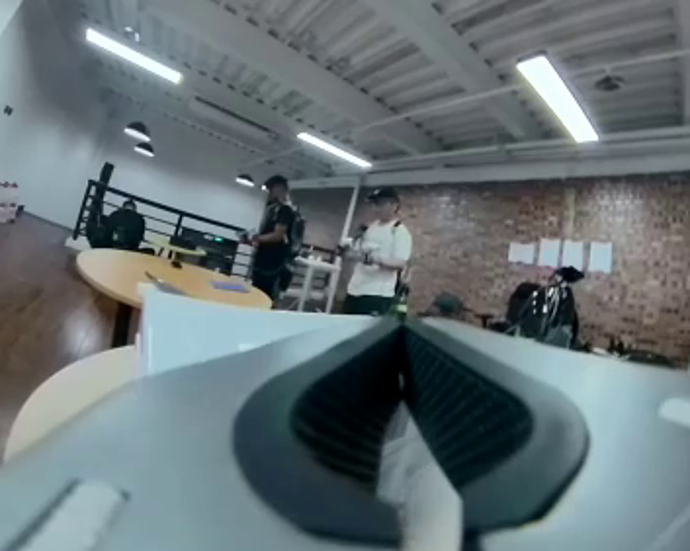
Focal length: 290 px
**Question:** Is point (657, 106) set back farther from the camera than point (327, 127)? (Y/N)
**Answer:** N.

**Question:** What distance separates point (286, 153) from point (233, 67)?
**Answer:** 1.57 m.

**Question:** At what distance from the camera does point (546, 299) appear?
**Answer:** 1.21 m.

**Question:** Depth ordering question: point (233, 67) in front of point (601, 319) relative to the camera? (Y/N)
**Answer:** N.

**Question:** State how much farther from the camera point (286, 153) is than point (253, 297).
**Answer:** 2.72 m.

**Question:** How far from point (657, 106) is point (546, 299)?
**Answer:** 2.35 m.

